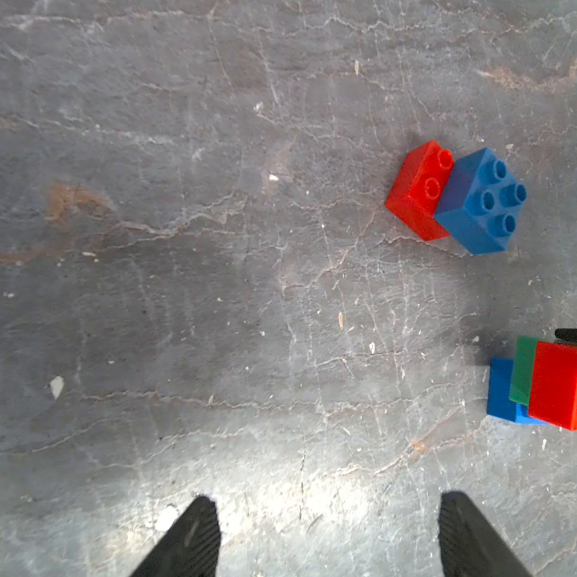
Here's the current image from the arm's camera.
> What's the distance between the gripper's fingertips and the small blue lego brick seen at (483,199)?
Approximately 13.2 cm
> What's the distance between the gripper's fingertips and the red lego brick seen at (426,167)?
Approximately 14.5 cm
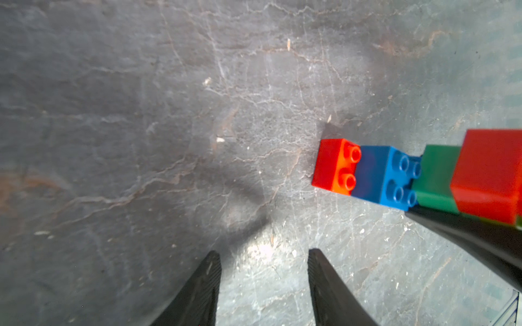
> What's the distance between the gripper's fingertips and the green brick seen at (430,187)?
Approximately 10.3 cm
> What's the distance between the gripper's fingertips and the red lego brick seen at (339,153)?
Approximately 7.3 cm
